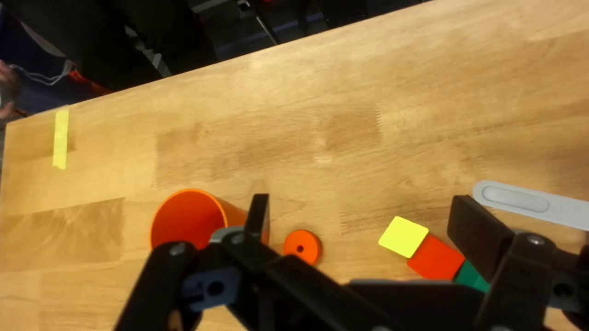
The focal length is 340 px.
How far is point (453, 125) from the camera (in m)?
0.314
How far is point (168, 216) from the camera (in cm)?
30.7
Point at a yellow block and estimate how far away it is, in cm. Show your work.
Position in the image: (403, 237)
Edges: (395, 252), (411, 221)
Span in pixels = √((411 - 395)² + (252 - 221)²) = 35 px
Actual span ≈ 2.9 cm
Distance = focal length · actual span / span in pixels = 340 · 2.9 / 35 = 28.2 cm
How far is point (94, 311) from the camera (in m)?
0.400
